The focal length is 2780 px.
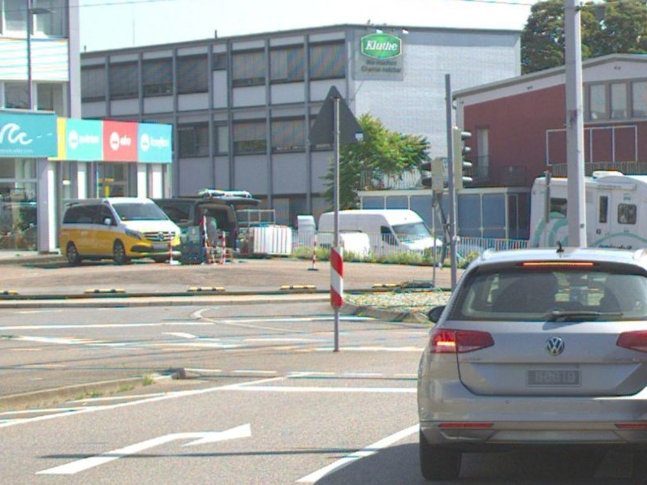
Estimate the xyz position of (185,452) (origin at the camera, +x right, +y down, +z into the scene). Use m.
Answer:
(-0.98, 1.49, 19.99)

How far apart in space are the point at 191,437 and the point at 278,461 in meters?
2.44

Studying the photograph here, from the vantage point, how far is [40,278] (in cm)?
6917

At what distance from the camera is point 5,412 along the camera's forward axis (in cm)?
2534

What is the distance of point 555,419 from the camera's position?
16.6 m

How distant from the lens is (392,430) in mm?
22266

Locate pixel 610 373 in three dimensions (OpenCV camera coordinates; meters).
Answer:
(1.73, 0.79, 16.72)

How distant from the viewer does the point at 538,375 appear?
16741 millimetres

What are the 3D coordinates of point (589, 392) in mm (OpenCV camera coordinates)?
(1601, 894, 16670)

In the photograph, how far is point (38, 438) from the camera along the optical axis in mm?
21681

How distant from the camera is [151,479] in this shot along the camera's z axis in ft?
58.3

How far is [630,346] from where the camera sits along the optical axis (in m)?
16.6

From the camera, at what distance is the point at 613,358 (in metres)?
16.6

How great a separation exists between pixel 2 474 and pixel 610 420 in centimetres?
426
